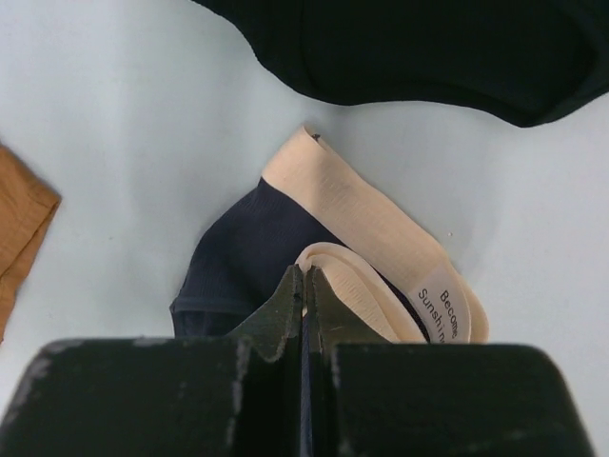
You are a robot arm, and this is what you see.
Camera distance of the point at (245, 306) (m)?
approximately 0.223 meters
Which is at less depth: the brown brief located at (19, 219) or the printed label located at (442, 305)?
the printed label
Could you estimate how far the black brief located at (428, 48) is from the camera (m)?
approximately 0.169 meters
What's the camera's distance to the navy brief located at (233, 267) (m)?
approximately 0.228 meters
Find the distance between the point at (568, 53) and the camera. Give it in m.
approximately 0.157 meters
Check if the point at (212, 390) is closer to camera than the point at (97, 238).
yep
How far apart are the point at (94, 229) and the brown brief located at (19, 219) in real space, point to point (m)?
approximately 0.056 meters
